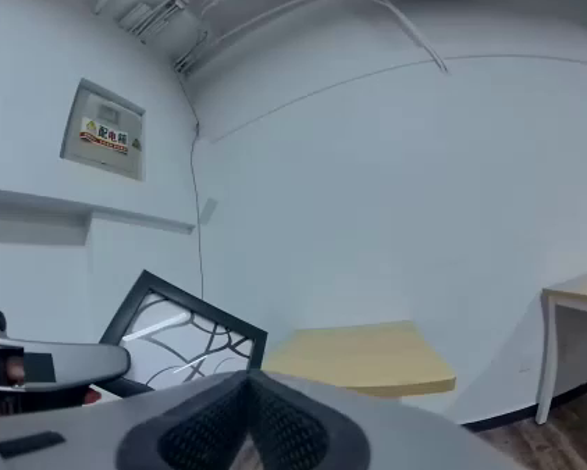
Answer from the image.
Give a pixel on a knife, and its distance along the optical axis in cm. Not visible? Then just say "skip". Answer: skip
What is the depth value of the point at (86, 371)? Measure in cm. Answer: About 7.7cm.
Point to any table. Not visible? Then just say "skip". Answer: (359, 356)
